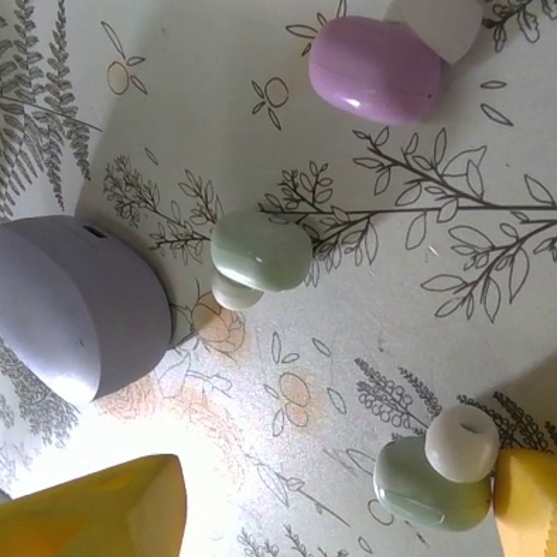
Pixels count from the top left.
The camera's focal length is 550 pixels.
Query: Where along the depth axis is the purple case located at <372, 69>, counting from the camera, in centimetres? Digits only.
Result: 7.9
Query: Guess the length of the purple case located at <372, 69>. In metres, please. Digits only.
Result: 0.020
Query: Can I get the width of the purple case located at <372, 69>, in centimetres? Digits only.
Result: 1.4
